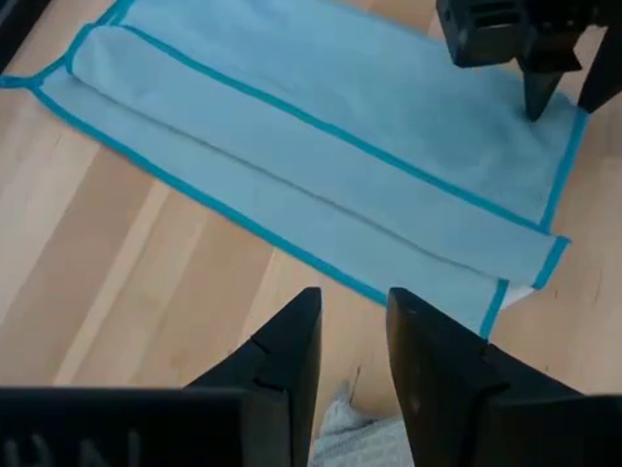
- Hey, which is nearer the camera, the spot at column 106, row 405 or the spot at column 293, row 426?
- the spot at column 106, row 405
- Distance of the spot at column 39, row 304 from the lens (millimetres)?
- around 260 millimetres
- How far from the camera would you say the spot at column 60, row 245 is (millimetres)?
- around 272 millimetres
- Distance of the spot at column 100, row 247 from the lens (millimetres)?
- around 271 millimetres
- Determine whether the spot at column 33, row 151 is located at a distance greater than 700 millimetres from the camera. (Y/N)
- N
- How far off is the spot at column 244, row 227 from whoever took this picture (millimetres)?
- around 272 millimetres
